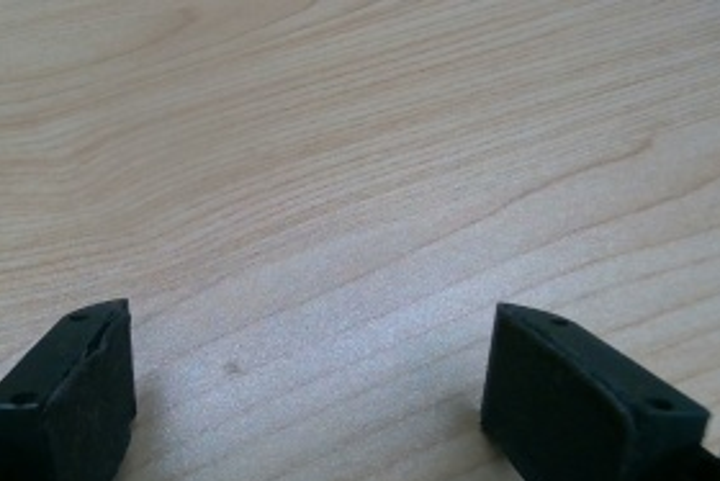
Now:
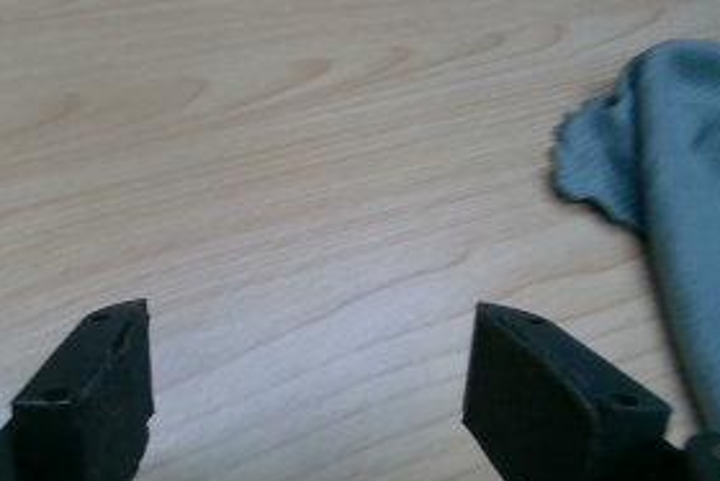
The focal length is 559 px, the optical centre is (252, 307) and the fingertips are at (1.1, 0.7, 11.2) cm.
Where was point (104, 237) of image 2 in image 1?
[237, 145]
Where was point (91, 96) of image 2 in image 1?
[206, 9]
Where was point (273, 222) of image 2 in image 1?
[419, 120]
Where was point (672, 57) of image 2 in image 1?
out of view
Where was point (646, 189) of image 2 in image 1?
out of view
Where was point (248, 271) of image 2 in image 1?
[398, 171]
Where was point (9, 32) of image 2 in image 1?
out of view
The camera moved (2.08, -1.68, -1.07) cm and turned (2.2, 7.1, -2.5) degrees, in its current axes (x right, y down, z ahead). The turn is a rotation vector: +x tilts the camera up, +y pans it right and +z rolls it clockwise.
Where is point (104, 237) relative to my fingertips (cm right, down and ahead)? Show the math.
In image 1: (237, 145)
Lens distortion: small
Without the rotation = (237, 145) rotated by (-2.2, -7.1, 2.5) degrees = (174, 164)
Disparity in y = 164 - 237 = -73 px
Pixels from centre = 164 - 307 = -143 px
Depth = (focal length * move down - pixels from centre * move ahead) / disparity = (559 * (-1.68) - (-143) * (-1.07)) / (-73) = (-939.12 - 153.01) / (-73) = -1092.13 / (-73) = 15.0 cm
Right of the camera = (x - centre x) * depth / focal length = (104 - 252) * 15.0 / 559 = -4.0 cm
Down from the camera = (y - centre y) * depth / focal length = (237 - 307) * 15.0 / 559 = -1.9 cm
From the fingertips = (right, down, depth) - fingertips = (-4.0, -1.9, 15.0) - (1.1, 0.7, 11.2) = (-5.1, -2.6, 3.8) cm
Between the fingers? no
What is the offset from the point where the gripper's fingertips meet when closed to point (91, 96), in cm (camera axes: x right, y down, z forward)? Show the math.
In image 1: (206, 9)
Lens distortion: small
Without the rotation = (206, 9) rotated by (-2.2, -7.1, 2.5) degrees = (149, 28)
Disparity in y = 28 - 96 = -68 px
Pixels from centre = 28 - 307 = -279 px
Depth = (focal length * move down - pixels from centre * move ahead) / disparity = (559 * (-1.68) - (-279) * (-1.07)) / (-68) = (-939.12 - 298.53) / (-68) = -1237.65 / (-68) = 18.2 cm
Right of the camera = (x - centre x) * depth / focal length = (91 - 252) * 18.2 / 559 = -5.2 cm
Down from the camera = (y - centre y) * depth / focal length = (96 - 307) * 18.2 / 559 = -6.9 cm
From the fingertips = (right, down, depth) - fingertips = (-5.2, -6.9, 18.2) - (1.1, 0.7, 11.2) = (-6.3, -7.6, 7.0) cm
Between the fingers? no
